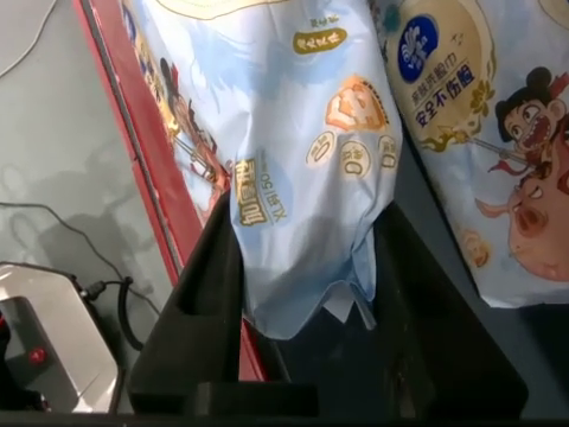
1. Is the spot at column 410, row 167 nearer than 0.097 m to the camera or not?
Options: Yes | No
No
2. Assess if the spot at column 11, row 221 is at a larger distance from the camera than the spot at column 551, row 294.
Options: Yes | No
Yes
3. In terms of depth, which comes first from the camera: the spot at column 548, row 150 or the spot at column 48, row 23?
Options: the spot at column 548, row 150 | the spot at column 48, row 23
the spot at column 548, row 150
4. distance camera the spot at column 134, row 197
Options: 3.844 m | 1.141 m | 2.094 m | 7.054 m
1.141 m
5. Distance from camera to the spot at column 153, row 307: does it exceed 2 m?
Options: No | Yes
No
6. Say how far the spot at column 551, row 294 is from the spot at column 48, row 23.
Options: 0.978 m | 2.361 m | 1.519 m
1.519 m
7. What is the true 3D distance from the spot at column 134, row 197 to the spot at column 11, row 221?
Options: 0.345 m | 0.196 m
0.345 m
